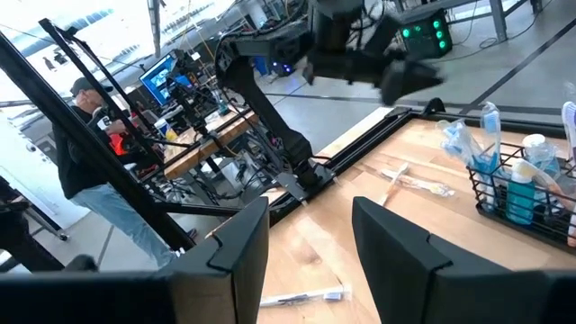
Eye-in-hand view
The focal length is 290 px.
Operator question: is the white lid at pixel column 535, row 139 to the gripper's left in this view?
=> No
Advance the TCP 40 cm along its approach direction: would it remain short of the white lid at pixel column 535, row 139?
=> No
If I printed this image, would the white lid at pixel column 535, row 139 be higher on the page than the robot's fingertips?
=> Yes
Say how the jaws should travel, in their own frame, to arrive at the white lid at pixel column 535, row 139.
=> 30.9 cm to the right, 5.2 cm down, 26.3 cm forward
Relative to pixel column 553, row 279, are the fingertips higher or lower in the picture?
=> Higher
